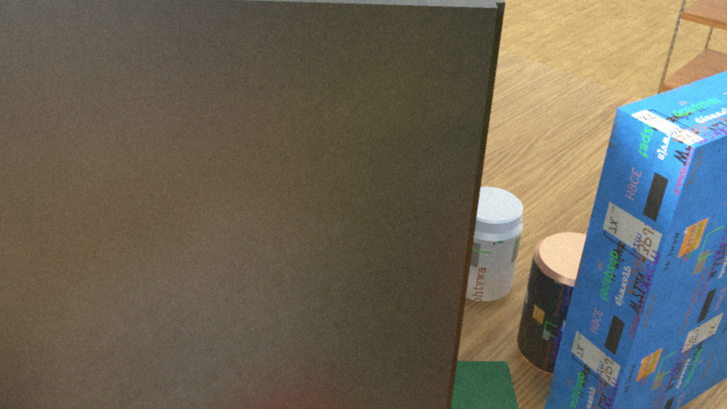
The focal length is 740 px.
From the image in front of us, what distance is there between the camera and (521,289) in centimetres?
74.8

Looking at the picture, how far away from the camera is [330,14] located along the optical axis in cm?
23.7

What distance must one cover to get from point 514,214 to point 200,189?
453mm

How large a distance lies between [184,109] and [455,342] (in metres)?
0.157

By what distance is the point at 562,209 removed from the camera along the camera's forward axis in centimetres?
86.8

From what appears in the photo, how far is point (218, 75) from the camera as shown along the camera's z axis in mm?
250

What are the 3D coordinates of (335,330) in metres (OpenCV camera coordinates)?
(-0.012, 0.054, 0.316)

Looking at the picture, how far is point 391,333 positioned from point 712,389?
452 millimetres

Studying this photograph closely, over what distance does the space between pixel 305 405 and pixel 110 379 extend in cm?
9.0

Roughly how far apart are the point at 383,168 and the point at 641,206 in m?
0.255

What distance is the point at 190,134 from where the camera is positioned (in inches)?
10.37

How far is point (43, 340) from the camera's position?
0.323m

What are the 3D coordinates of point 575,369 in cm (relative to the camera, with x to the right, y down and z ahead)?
(16.3, 12.6, 56.3)

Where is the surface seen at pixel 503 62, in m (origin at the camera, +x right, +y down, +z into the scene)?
(0.233, -0.235, 1.221)

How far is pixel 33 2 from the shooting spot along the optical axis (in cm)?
23.7

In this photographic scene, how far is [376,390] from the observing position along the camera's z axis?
337mm

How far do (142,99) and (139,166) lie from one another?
28mm

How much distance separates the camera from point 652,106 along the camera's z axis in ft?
1.498
